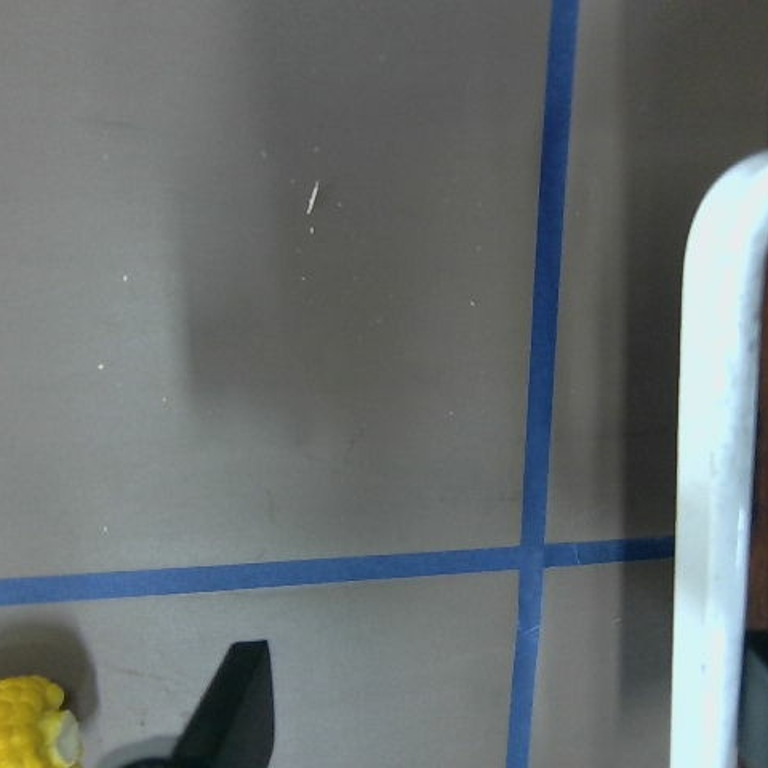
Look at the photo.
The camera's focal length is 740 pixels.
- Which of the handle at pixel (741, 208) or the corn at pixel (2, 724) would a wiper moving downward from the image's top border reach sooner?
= the handle
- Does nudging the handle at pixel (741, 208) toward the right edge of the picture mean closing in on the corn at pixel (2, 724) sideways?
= no
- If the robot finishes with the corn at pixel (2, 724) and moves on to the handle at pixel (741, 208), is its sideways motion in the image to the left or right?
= right
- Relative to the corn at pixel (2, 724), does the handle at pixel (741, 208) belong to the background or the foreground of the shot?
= the foreground
